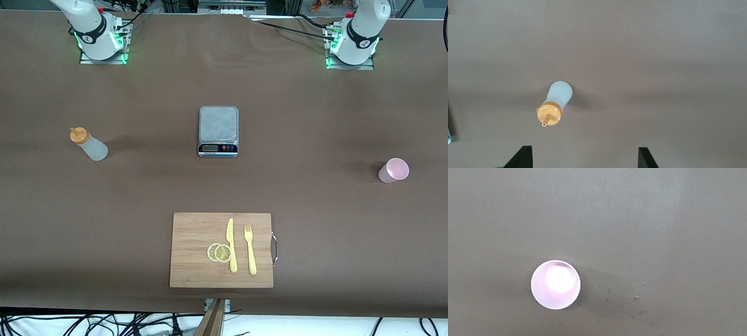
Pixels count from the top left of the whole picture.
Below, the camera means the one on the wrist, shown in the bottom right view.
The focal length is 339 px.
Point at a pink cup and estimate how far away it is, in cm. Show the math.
Location: (556, 284)
Endpoints: (530, 285), (580, 285)
Apparent size = 580 - 530 = 50 px
Real size ≈ 8.5 cm
Distance = focal length * real size / apparent size = 339 * 8.5 / 50 = 57.6 cm
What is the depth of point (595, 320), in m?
0.607
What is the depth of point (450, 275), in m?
0.605
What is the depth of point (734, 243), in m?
0.586
